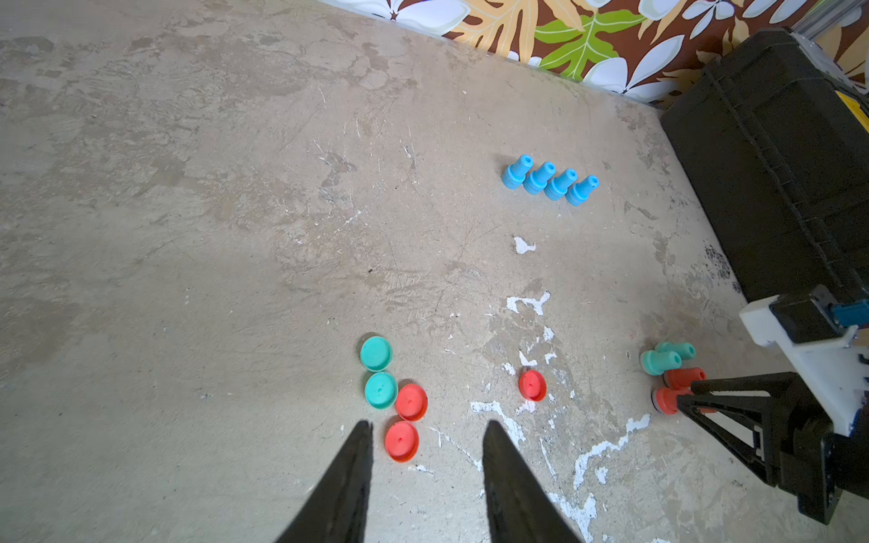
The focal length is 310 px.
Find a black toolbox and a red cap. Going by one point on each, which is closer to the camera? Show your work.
Black toolbox: at (767, 129), depth ~ 46.4 cm
Red cap: at (403, 438), depth ~ 23.7 cm
Comparison: 23.7 < 46.4
Closer to the camera: red cap
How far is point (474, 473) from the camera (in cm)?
24.9
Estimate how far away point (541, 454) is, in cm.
27.4
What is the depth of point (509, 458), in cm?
7.7
